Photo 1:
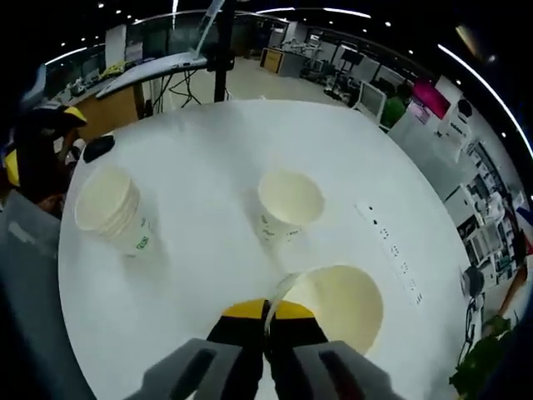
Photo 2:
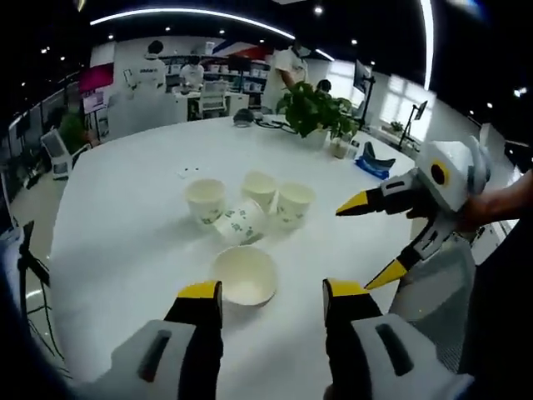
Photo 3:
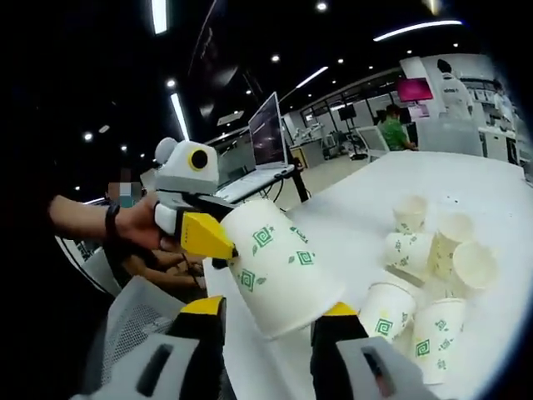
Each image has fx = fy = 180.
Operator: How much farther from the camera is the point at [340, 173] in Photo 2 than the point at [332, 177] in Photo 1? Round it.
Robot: 12 in
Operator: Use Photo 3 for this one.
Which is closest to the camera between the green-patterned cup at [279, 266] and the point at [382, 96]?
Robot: The green-patterned cup at [279, 266]
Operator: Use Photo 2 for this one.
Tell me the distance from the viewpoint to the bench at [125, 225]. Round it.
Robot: 11 in
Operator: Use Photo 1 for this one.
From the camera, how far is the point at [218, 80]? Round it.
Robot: 17 in
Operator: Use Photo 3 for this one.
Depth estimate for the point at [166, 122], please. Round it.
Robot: 122 in
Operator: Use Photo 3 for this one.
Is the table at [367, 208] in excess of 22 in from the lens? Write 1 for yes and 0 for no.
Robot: 0
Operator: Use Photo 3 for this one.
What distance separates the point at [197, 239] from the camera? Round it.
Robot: 4 in
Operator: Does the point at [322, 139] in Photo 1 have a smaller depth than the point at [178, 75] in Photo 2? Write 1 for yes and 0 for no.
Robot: 1
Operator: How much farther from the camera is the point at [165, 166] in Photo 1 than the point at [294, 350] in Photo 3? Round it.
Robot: 4 in
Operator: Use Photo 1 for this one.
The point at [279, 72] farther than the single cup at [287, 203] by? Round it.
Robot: 122 in
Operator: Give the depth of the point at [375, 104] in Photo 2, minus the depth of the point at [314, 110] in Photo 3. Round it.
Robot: -41 in
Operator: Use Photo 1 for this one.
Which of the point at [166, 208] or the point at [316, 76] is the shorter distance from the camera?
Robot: The point at [166, 208]
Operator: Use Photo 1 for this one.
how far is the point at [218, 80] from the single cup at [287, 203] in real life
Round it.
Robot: 20 in
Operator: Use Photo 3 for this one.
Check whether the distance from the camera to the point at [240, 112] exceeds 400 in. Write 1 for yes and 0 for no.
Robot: 0
